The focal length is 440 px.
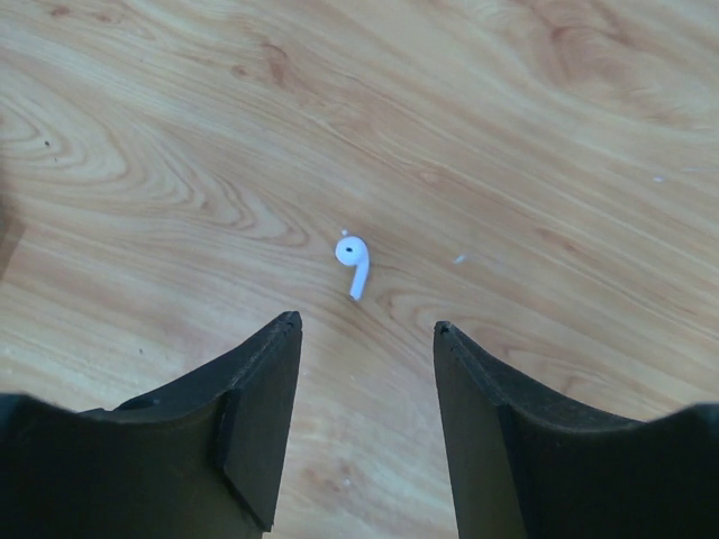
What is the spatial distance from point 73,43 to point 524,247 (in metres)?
0.26

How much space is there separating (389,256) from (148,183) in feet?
0.43

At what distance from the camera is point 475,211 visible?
0.793 feet

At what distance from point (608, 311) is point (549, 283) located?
0.125 feet

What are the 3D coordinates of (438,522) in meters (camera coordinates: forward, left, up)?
(0.238, -0.039, -0.136)

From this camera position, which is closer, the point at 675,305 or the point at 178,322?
the point at 178,322

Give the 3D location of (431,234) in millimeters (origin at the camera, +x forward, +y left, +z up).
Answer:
(240, -36, 21)

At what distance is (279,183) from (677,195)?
22.7 centimetres

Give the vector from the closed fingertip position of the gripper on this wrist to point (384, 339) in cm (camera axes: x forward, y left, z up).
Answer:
(8.8, -1.1, -1.7)

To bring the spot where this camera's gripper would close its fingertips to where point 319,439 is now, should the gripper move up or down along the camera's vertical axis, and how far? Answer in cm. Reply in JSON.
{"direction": "down", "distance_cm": 7.0}

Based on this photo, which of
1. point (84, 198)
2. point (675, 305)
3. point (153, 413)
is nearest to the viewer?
point (153, 413)

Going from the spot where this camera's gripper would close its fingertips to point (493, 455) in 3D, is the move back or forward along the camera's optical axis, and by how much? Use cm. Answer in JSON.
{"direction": "back", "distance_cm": 7.4}

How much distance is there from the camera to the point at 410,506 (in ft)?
0.78

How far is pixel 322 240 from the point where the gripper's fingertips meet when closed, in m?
0.10

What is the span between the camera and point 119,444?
0.151ft

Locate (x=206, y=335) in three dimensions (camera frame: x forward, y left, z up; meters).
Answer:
(0.230, 0.084, -0.032)

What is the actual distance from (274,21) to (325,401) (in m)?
0.21

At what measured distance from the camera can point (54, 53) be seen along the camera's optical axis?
226mm

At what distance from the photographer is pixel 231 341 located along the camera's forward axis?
0.758 ft

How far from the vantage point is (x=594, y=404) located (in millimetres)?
245

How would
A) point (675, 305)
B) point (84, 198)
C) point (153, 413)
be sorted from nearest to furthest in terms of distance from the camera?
point (153, 413) < point (84, 198) < point (675, 305)

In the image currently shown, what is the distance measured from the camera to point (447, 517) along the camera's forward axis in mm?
238

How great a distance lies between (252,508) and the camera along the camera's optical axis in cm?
9.2

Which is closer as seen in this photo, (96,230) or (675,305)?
(96,230)

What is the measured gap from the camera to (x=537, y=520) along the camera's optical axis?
62 mm

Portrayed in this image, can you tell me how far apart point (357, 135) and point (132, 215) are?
126mm
